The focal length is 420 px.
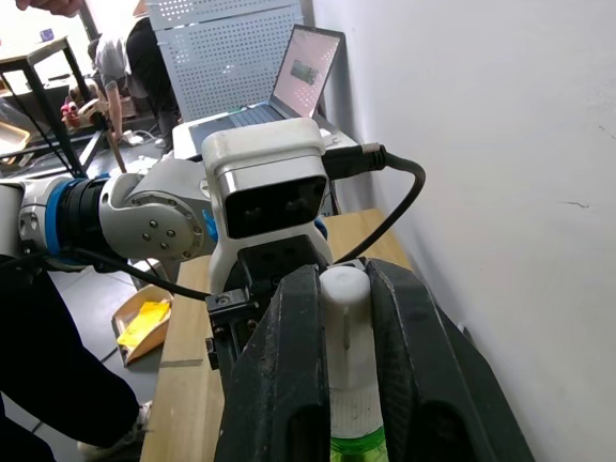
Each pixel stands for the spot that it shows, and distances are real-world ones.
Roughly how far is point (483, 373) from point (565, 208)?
23.4 cm

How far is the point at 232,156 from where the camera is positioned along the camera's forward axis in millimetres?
148

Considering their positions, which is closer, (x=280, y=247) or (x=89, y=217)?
(x=280, y=247)

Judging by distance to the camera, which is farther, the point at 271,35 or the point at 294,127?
the point at 271,35

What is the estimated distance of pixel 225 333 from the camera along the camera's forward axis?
0.178 m

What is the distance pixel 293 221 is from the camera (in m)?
0.181

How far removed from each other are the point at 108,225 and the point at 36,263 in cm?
5.5

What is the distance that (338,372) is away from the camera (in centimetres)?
10.5

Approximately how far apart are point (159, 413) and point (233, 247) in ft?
0.933

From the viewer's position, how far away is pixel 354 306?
0.094 m

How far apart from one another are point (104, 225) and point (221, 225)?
10.8 centimetres

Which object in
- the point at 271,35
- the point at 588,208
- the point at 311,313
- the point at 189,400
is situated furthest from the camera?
the point at 271,35

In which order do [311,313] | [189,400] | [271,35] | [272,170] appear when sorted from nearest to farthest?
[311,313], [272,170], [189,400], [271,35]

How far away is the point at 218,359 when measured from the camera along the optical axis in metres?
0.176

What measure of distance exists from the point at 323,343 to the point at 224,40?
1251mm

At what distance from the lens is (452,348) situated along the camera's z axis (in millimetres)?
68

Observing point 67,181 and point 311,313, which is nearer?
point 311,313

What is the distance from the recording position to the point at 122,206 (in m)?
0.246

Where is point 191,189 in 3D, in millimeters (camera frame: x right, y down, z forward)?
(-68, -24, 245)

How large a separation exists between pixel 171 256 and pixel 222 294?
8.7 centimetres

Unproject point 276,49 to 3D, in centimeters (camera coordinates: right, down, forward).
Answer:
(-9.0, -51.4, 118.2)

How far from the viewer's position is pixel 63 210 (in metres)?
0.251

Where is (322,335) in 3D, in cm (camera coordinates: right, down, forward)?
(0.2, 1.7, 7.0)
